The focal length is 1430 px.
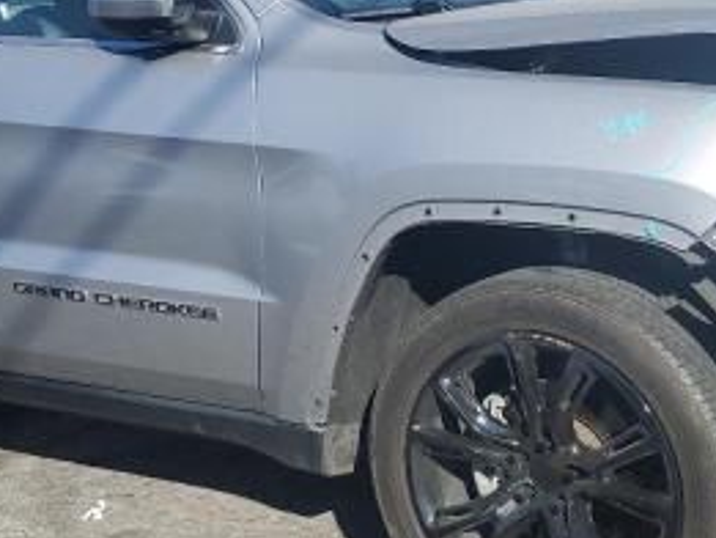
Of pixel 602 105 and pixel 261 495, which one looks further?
pixel 261 495

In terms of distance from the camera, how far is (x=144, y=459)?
4.86m

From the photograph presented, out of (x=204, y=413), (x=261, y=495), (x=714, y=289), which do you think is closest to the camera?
(x=714, y=289)

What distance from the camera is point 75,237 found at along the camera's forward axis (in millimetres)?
3775

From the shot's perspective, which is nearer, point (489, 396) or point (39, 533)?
point (489, 396)

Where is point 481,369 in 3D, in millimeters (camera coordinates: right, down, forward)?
(284, 231, 3292)

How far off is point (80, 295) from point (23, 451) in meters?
1.43

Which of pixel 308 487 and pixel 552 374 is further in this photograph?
pixel 308 487

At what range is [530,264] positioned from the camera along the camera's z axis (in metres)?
3.37

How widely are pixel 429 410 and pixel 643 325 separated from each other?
567 millimetres

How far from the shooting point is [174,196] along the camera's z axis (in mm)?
3585

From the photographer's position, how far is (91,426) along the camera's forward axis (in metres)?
5.28

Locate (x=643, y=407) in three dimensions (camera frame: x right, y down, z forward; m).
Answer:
(0.60, 0.29, 3.01)

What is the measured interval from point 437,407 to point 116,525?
1.40m

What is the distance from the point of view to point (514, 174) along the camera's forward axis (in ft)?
10.1

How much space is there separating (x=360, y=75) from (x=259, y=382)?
0.80 m

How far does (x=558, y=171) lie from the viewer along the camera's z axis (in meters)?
3.04

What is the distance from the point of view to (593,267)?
10.8 feet

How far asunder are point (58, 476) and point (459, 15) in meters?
2.16

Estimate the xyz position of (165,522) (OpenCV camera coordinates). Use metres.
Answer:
(-0.58, 0.76, 4.27)

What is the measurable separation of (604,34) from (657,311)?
0.61m

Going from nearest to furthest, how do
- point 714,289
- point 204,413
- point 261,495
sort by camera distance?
point 714,289, point 204,413, point 261,495

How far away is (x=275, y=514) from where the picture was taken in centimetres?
431
